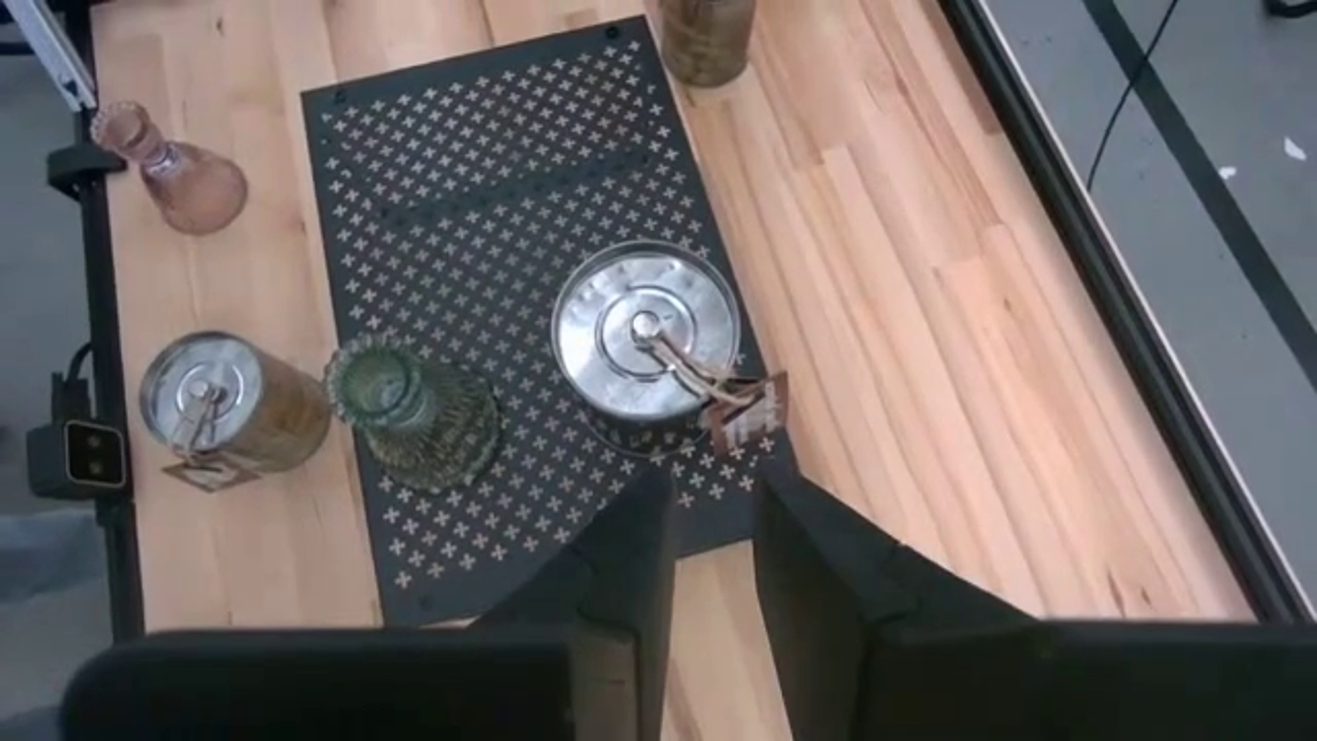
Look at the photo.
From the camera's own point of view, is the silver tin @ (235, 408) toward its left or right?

left

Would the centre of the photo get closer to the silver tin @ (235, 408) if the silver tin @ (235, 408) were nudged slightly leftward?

no

